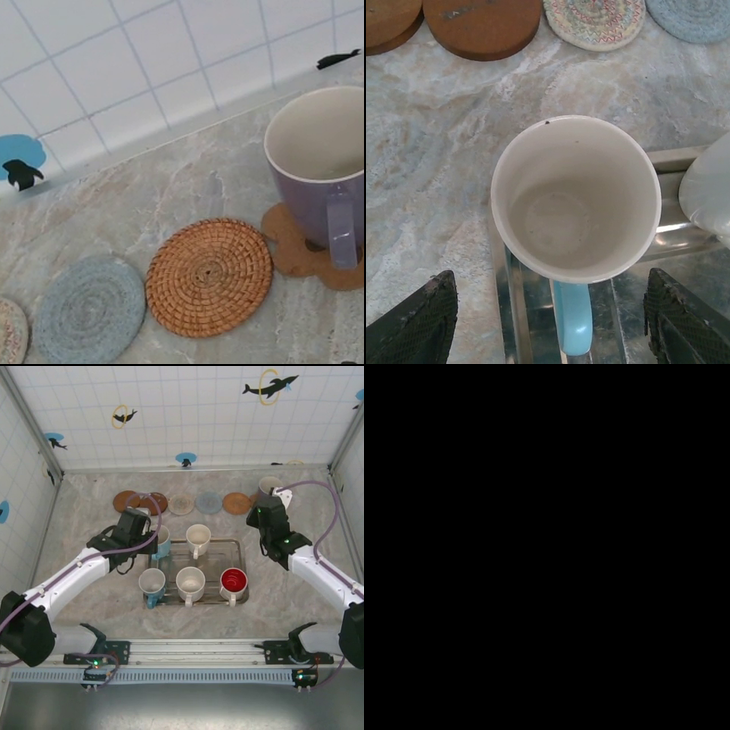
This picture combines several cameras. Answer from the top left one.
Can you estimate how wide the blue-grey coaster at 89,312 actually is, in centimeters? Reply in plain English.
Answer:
The span of the blue-grey coaster at 89,312 from edge to edge is 10.1 cm.
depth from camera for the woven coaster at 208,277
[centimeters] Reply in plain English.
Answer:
Relative to the camera, the woven coaster at 208,277 sits at a depth of 35.7 cm.
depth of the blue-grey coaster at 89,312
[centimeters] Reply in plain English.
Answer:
The camera is separated from the blue-grey coaster at 89,312 by 37.2 cm.
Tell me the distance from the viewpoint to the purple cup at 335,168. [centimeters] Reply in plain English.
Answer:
Looking through the camera, the purple cup at 335,168 is about 36.3 cm away.
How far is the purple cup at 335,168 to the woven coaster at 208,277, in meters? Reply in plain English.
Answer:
The straight-line distance between the purple cup at 335,168 and the woven coaster at 208,277 is 0.136 m.
